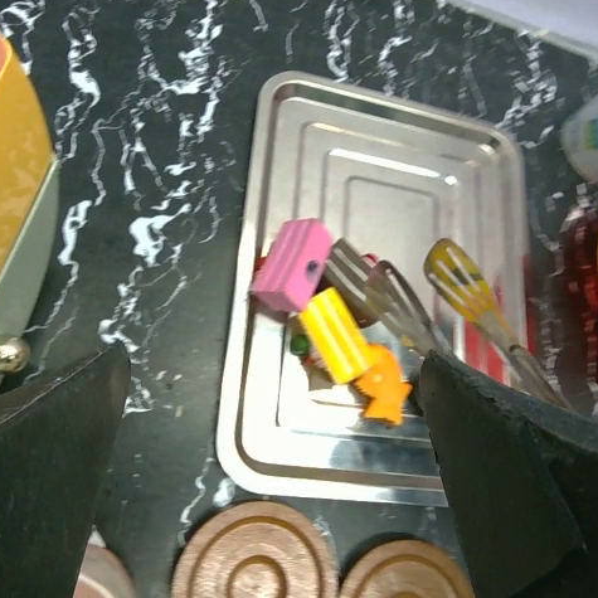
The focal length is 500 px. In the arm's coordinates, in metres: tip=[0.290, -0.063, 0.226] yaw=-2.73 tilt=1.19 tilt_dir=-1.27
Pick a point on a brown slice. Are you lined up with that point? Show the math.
Brown slice: at (259, 550)
Where the gripper would land, going straight down: (198, 413)
Gap right in the picture ≈ 0.044 m
Gap up in the picture ≈ -0.089 m
Picture right, in the arm's axes = (cos(yaw), sin(yaw)) = (cos(-2.73), sin(-2.73)) = (-0.916, -0.400)
Picture up, in the arm's axes = (-sin(yaw), cos(yaw)) = (0.400, -0.916)
Move = gap right × picture right + gap up × picture up = 0.044 × (-0.916, -0.400) + (-0.089) × (0.400, -0.916) = (-0.076, 0.064) m
New position = tip + move = (0.290, -0.063) + (-0.076, 0.064) = (0.214, 0.001) m
Distance to move = √((-0.076)² + 0.064²) = 0.099 m
Lined up (within 0.02 m)? 0.099 ≥ 0.02, so no
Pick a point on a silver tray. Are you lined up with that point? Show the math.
Silver tray: at (400, 175)
Where the gripper would land, going straight down: (198, 413)
Gap right in the picture ≈ 0.169 m
Gap up in the picture ≈ 0.211 m
Picture right, in the arm's axes = (cos(yaw), sin(yaw)) = (cos(-2.73), sin(-2.73)) = (-0.916, -0.400)
Picture up, in the arm's axes = (-sin(yaw), cos(yaw)) = (0.400, -0.916)
Move = gap right × picture right + gap up × picture up = 0.169 × (-0.916, -0.400) + 0.211 × (0.400, -0.916) = (-0.070, -0.261) m
New position = tip + move = (0.290, -0.063) + (-0.070, -0.261) = (0.220, -0.324) m
Distance to move = √((-0.070)² + (-0.261)²) = 0.270 m
Lined up (within 0.02 m)? 0.270 ≥ 0.02, so no
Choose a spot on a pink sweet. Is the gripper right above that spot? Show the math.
Pink sweet: at (288, 277)
Where the gripper would land, going straight down: (198, 413)
Gap right in the picture ≈ 0.052 m
Gap up in the picture ≈ 0.089 m
Picture right, in the arm's axes = (cos(yaw), sin(yaw)) = (cos(-2.73), sin(-2.73)) = (-0.916, -0.400)
Picture up, in the arm's axes = (-sin(yaw), cos(yaw)) = (0.400, -0.916)
Move = gap right × picture right + gap up × picture up = 0.052 × (-0.916, -0.400) + 0.089 × (0.400, -0.916) = (-0.012, -0.102) m
New position = tip + move = (0.290, -0.063) + (-0.012, -0.102) = (0.278, -0.165) m
Distance to move = √((-0.012)² + (-0.102)²) = 0.103 m
Lined up (within 0.02 m)? 0.103 ≥ 0.02, so no
